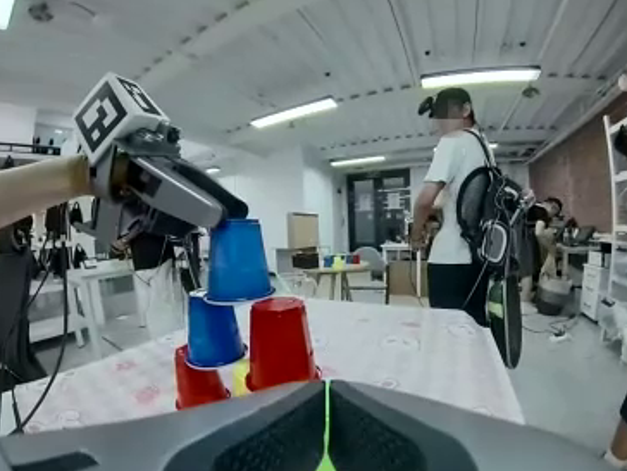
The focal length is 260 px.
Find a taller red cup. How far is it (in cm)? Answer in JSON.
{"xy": [281, 340], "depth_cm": 21.5}
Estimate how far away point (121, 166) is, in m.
0.198
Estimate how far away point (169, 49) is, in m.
1.966
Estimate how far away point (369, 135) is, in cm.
484.3
